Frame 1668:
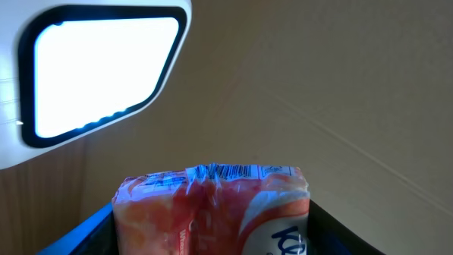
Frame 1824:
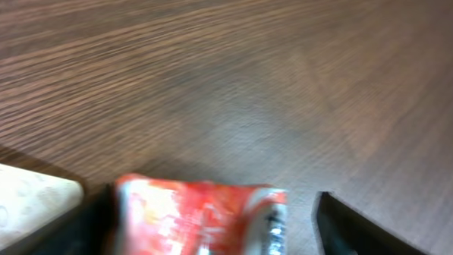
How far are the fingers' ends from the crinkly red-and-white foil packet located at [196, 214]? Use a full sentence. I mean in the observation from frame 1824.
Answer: Distance from the claw tips to the crinkly red-and-white foil packet located at [196, 214] is estimated at 0.7 cm.
